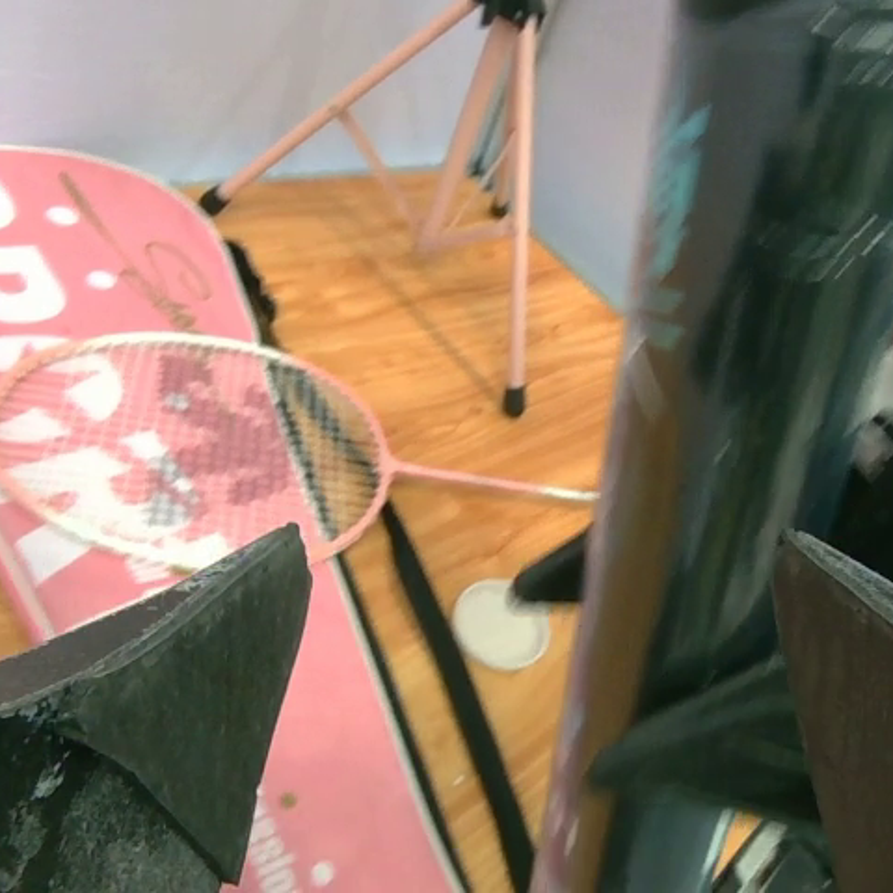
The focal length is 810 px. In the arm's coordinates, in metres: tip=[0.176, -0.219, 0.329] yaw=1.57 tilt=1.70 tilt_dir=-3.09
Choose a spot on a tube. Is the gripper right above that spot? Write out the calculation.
Tube: pixel (815, 88)
Spot straight below the gripper: below the picture
Gap right in the picture ≈ 0.023 m
Gap up in the picture ≈ 0.054 m
Picture right, in the arm's axes = (cos(yaw), sin(yaw)) = (cos(1.57), sin(1.57)) = (0.001, 1.000)
Picture up, in the arm's axes = (-sin(yaw), cos(yaw)) = (-1.000, 0.001)
Move = gap right × picture right + gap up × picture up = 0.023 × (0.001, 1.000) + 0.054 × (-1.000, 0.001) = (-0.054, 0.023) m
New position = tip + move = (0.176, -0.219) + (-0.054, 0.023) = (0.122, -0.196) m
Distance to move = √((-0.054)² + 0.023²) = 0.059 m
Lined up (within 0.02 m)? 0.059 ≥ 0.02, so no
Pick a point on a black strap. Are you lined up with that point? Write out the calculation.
Black strap: pixel (486, 761)
Spot straight below the gripper: below the picture
Gap right in the picture ≈ 0.087 m
Gap up in the picture ≈ 0.119 m
Picture right, in the arm's axes = (cos(yaw), sin(yaw)) = (cos(1.57), sin(1.57)) = (0.001, 1.000)
Picture up, in the arm's axes = (-sin(yaw), cos(yaw)) = (-1.000, 0.001)
Move = gap right × picture right + gap up × picture up = 0.087 × (0.001, 1.000) + 0.119 × (-1.000, 0.001) = (-0.119, 0.087) m
New position = tip + move = (0.176, -0.219) + (-0.119, 0.087) = (0.057, -0.132) m
Distance to move = √((-0.119)² + 0.087²) = 0.147 m
Lined up (within 0.02 m)? 0.147 ≥ 0.02, so no
